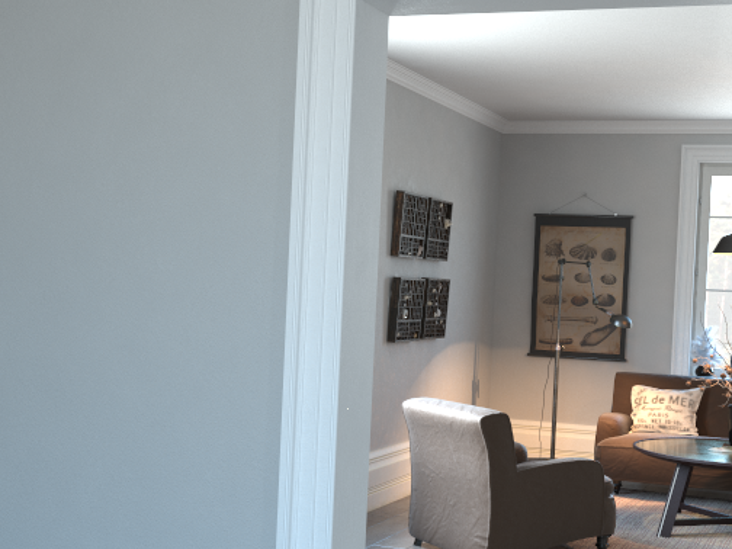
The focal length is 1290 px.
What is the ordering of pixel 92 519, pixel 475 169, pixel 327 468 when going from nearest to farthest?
pixel 327 468, pixel 92 519, pixel 475 169

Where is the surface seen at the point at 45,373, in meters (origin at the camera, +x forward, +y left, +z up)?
(3.38, 0.84, -0.26)

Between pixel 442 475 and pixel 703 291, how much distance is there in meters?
4.01

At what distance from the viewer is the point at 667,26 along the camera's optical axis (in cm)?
646

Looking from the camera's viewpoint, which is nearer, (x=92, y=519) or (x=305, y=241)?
(x=305, y=241)

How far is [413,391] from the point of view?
863 cm

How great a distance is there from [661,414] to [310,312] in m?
6.42

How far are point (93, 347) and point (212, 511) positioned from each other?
532 millimetres

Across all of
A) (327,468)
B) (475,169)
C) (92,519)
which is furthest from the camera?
(475,169)

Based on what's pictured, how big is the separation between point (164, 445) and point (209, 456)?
130 millimetres

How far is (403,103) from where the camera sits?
8.22m

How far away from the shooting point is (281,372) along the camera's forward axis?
3.13 metres

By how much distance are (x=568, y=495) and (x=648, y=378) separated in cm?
312

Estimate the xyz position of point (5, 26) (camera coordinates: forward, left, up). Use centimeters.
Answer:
(345, 96, 66)

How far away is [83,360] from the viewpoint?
334cm

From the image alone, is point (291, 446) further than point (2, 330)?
No

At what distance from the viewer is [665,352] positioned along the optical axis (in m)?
9.90

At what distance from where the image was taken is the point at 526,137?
10.3 m

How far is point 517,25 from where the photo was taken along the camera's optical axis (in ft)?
21.6

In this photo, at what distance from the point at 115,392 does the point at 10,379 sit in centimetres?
32

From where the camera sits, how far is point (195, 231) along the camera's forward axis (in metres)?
3.23

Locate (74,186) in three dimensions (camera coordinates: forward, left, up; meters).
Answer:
(3.36, 0.76, 0.23)

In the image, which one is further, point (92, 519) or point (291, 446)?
point (92, 519)
